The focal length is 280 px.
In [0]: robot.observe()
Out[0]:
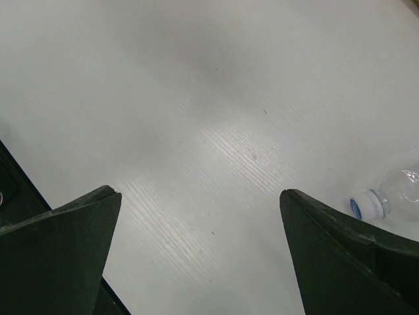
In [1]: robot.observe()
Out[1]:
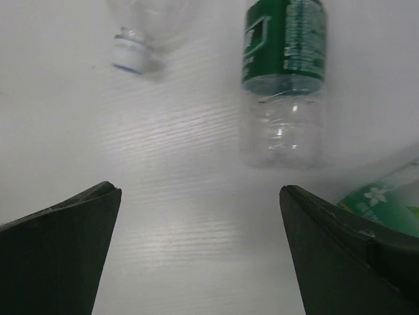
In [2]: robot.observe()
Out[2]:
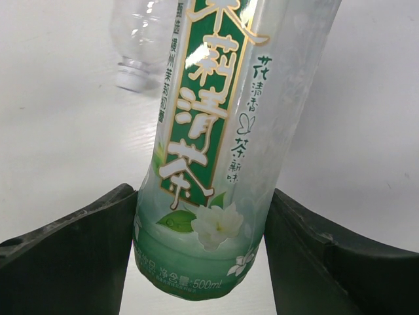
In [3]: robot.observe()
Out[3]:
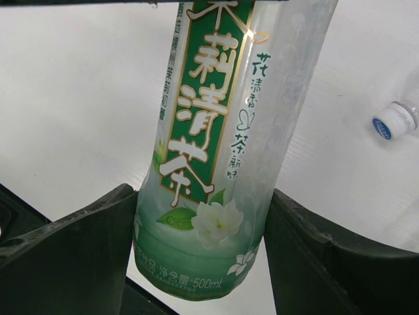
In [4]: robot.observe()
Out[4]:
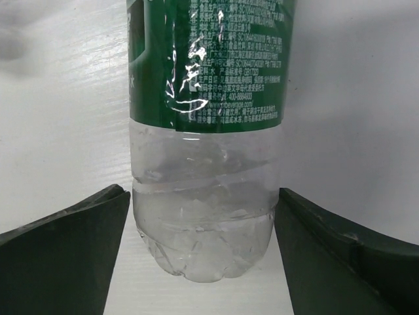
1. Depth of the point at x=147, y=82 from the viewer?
Roughly 90 millimetres.
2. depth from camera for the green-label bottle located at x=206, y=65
83 millimetres, roughly.
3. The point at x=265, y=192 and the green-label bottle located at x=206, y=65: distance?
About 52 millimetres, straight-line.
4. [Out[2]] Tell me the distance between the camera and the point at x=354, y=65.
That's 289 millimetres.
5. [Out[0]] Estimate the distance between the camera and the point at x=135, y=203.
Around 374 millimetres.
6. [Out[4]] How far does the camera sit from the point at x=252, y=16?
Depth: 82 millimetres.
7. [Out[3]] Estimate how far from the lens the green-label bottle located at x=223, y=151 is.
Maybe 98 millimetres.
